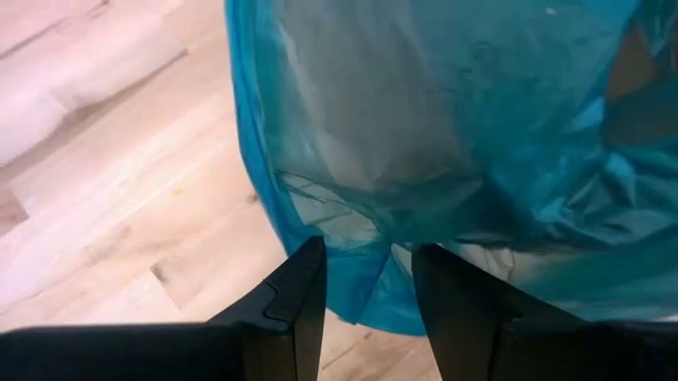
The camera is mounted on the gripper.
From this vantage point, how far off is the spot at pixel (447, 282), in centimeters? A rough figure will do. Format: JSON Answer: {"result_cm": 8}
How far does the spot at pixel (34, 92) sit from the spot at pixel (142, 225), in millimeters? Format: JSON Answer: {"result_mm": 145}
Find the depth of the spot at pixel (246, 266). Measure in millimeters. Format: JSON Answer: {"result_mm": 275}
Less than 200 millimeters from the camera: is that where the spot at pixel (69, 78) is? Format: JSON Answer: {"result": false}
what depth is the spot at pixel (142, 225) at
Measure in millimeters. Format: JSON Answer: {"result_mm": 271}
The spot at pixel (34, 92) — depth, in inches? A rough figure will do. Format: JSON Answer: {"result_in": 11}
